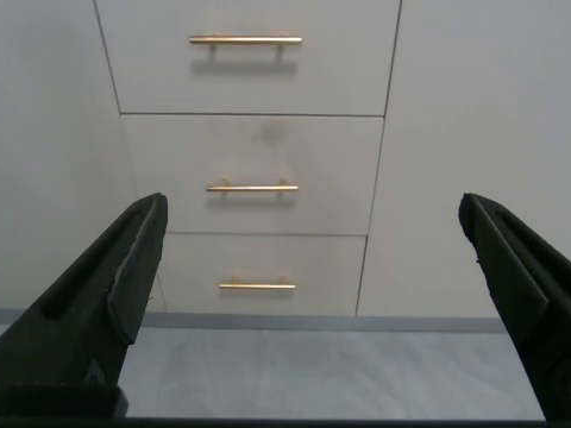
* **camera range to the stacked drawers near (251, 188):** 65 cm
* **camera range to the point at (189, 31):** 52 cm
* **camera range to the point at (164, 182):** 66 cm
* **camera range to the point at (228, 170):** 64 cm
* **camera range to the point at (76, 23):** 51 cm
